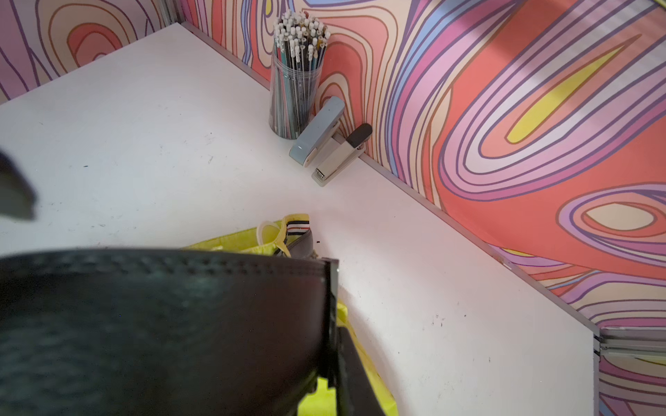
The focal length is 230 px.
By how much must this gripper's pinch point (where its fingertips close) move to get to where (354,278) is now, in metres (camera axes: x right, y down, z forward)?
(0.057, 0.068, 0.323)

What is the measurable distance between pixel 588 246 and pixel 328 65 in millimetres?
571

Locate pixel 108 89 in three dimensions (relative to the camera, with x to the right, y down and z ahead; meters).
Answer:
(-0.407, -0.211, 0.442)

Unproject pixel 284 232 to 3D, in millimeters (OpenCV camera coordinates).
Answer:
(-61, 37, 377)

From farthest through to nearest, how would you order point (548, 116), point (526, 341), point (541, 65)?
point (526, 341)
point (548, 116)
point (541, 65)

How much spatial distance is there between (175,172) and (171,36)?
0.34m

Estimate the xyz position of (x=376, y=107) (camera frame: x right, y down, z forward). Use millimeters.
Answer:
(110, -188, 471)

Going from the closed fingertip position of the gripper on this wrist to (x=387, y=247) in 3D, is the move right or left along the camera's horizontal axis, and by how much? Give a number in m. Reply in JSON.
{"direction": "right", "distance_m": 0.128}

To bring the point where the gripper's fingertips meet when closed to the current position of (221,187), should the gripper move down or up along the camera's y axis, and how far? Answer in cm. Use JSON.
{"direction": "up", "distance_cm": 8.4}

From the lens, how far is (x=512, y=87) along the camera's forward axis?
339 millimetres

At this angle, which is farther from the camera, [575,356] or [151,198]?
[575,356]

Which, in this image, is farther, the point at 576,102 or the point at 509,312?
the point at 509,312

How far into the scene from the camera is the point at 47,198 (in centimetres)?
34.9

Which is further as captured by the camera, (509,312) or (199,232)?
(509,312)

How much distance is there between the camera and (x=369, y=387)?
66mm

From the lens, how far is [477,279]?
47.5 cm

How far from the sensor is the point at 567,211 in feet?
1.32

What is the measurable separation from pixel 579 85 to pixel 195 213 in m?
0.58

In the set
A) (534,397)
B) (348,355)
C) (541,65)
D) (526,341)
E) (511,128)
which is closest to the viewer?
(348,355)

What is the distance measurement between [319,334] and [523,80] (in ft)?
1.42

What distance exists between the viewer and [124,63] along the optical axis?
0.47 m

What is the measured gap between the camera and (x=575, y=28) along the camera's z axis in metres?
0.27

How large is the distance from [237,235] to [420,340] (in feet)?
1.17

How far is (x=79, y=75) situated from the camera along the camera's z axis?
0.44 metres

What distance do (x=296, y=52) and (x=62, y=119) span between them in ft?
1.38

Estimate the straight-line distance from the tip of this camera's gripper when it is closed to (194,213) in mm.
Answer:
369

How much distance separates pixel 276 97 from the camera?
0.42m
